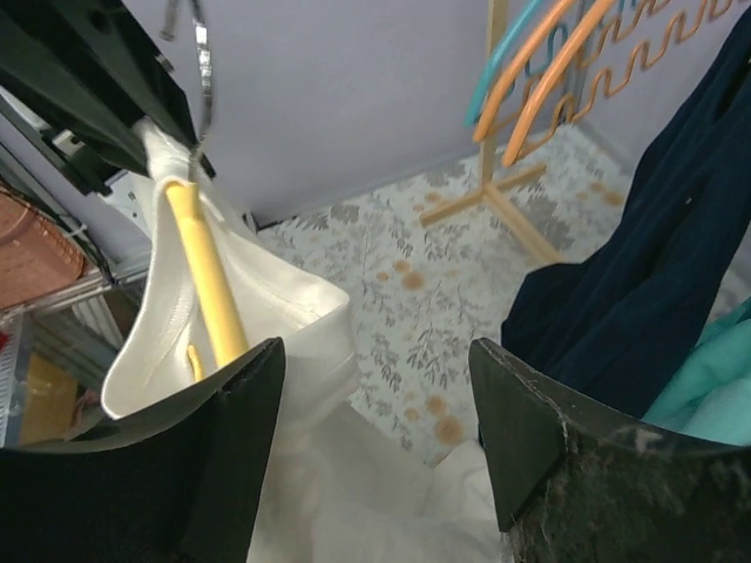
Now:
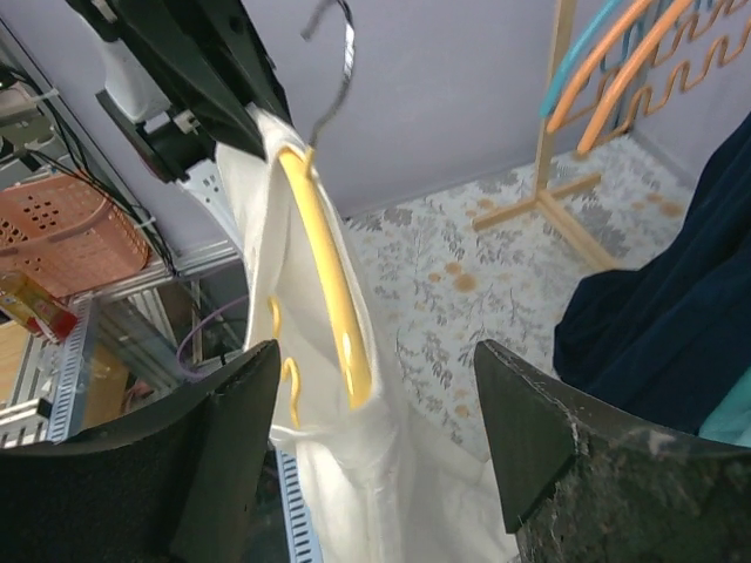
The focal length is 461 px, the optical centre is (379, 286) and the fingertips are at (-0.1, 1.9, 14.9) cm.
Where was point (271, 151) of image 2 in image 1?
[156, 183]
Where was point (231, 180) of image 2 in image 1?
[140, 201]
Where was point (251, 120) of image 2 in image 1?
[138, 141]
